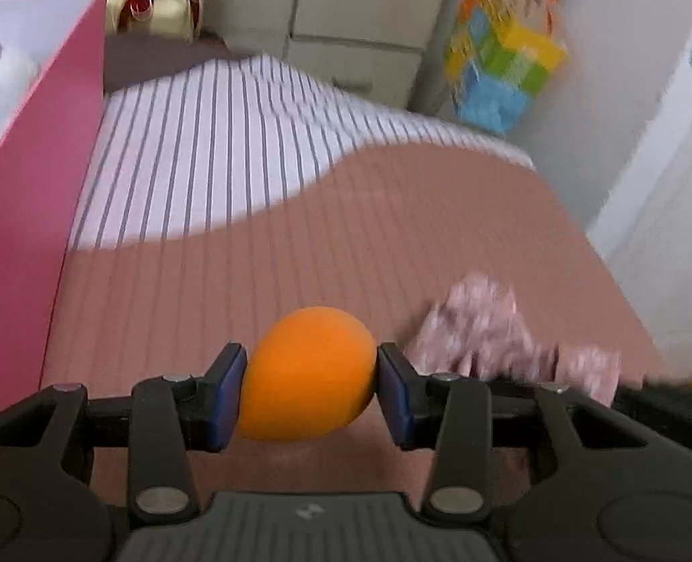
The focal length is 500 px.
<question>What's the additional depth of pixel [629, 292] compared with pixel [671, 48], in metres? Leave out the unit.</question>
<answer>0.328</answer>
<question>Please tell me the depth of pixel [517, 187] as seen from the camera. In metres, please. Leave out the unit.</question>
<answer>0.429</answer>
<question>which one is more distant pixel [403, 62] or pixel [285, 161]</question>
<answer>pixel [403, 62]</answer>
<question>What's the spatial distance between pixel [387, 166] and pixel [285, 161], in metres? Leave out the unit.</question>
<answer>0.083</answer>
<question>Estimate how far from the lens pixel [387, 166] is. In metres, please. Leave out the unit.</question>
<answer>0.381</answer>
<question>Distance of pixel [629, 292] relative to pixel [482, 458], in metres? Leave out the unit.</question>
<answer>0.925</answer>
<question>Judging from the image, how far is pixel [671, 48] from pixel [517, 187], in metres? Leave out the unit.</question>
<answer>0.370</answer>
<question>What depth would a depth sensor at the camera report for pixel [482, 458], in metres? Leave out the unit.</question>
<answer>0.074</answer>
